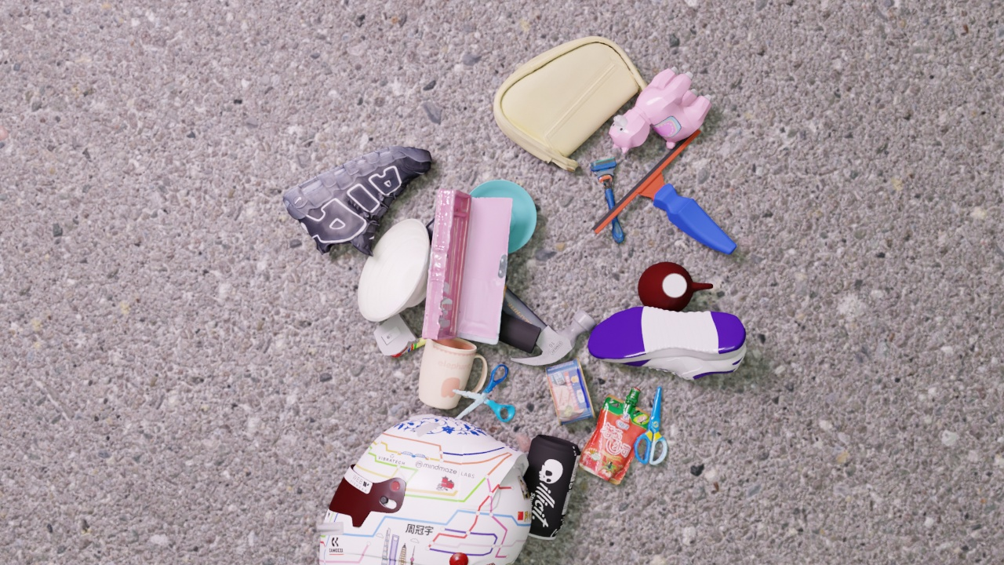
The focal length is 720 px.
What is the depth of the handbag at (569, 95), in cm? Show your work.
Opposite edges: (611, 40), (521, 147)
True size parallel to the image plane ≈ 22.7 cm
Size in the image = √((611 - 521)² + (147 - 40)²) = 140 px
Distance from the camera = focal length · true size / size in the image = 720 · 22.7 / 140 = 116.7 cm
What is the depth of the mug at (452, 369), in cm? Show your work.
Opposite edges: (451, 338), (451, 409)
True size parallel to the image plane ≈ 11.3 cm
Size in the image = 409 - 338 = 71 px
Distance from the camera = focal length · true size / size in the image = 720 · 11.3 / 71 = 114.6 cm
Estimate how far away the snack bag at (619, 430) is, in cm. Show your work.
Opposite edges: (636, 387), (597, 476)
True size parallel to the image plane ≈ 15.6 cm
Size in the image = √((636 - 597)² + (476 - 387)²) = 97 px
Distance from the camera = focal length · true size / size in the image = 720 · 15.6 / 97 = 115.8 cm
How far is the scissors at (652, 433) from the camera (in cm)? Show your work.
Opposite edges: (656, 388), (664, 460)
True size parallel to the image plane ≈ 11.6 cm
Size in the image = √((664 - 656)² + (460 - 388)²) = 72 px
Distance from the camera = focal length · true size / size in the image = 720 · 11.6 / 72 = 116.0 cm
